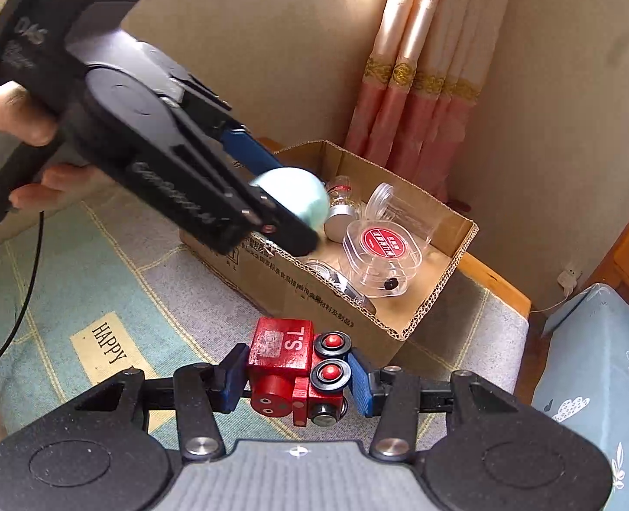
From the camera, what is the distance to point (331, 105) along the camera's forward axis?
710 mm

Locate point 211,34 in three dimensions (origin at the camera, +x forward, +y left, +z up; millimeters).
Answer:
(380, 146, 332)

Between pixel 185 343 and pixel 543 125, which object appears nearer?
pixel 185 343

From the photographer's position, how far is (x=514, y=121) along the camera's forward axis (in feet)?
3.263

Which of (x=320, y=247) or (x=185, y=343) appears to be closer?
(x=185, y=343)

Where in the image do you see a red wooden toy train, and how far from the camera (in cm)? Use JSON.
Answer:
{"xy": [292, 362], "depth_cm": 12.3}

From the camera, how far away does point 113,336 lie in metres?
0.241

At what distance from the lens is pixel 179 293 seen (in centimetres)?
29.3

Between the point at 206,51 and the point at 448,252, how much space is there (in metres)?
0.455

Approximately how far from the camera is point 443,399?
0.087 meters

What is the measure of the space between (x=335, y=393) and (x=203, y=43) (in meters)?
0.483

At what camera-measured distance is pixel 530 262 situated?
116.4 cm

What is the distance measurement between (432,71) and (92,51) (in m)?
0.747

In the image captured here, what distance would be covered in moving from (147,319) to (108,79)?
23.3 centimetres

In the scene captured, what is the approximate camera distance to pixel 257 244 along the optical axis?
255 mm

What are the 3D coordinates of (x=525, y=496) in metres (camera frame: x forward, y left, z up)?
(0.034, -0.036, -0.039)

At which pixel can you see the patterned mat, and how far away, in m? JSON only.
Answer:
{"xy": [71, 284], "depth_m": 0.265}

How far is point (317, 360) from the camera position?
0.131 meters

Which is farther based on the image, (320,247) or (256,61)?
(256,61)
